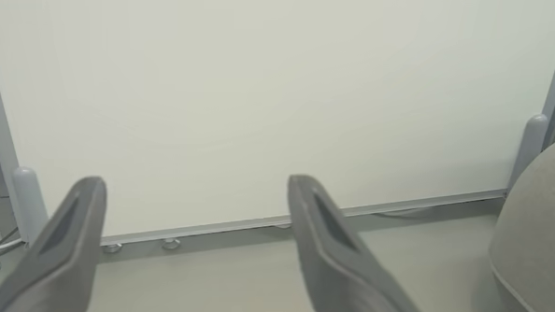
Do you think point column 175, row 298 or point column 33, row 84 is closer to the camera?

Point column 33, row 84

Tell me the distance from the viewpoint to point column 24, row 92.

651 millimeters

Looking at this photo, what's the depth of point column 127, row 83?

691 millimeters

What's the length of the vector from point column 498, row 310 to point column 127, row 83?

727 millimeters

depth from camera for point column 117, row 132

725 millimeters

